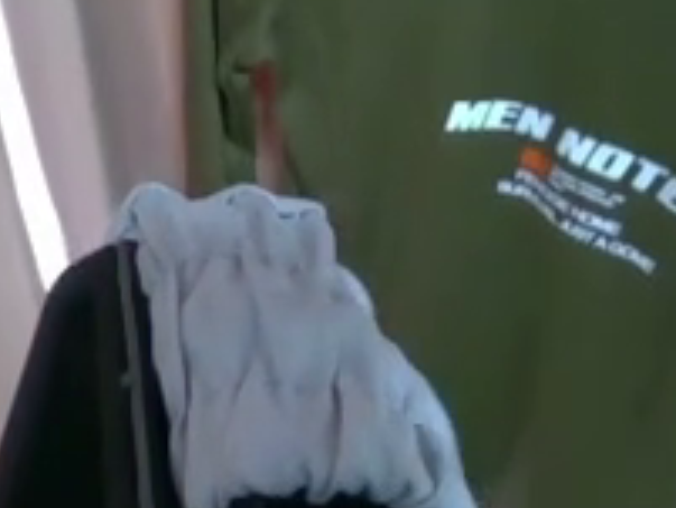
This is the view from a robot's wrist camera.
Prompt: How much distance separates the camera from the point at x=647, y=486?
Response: Approximately 27.0 in.

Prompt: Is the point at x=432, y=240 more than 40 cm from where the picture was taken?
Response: Yes.

